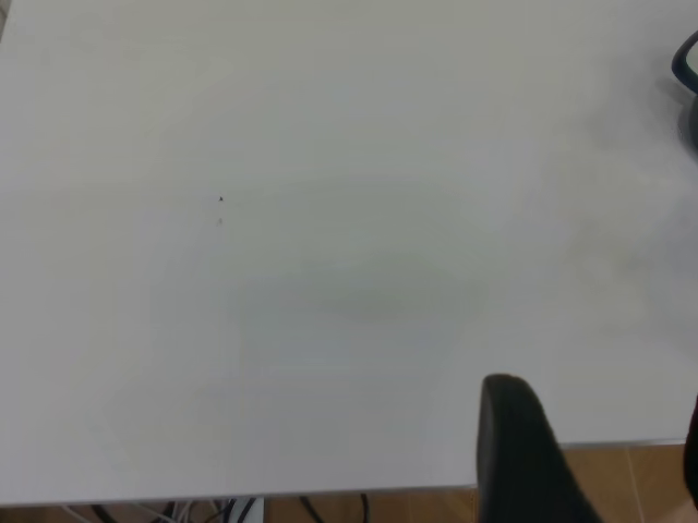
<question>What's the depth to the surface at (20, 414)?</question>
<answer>Around 19.1 inches</answer>
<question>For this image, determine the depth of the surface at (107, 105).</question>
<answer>Around 23.7 inches</answer>
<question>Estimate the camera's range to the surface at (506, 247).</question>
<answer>Around 21.0 inches</answer>
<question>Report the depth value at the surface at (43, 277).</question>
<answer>Around 20.9 inches</answer>
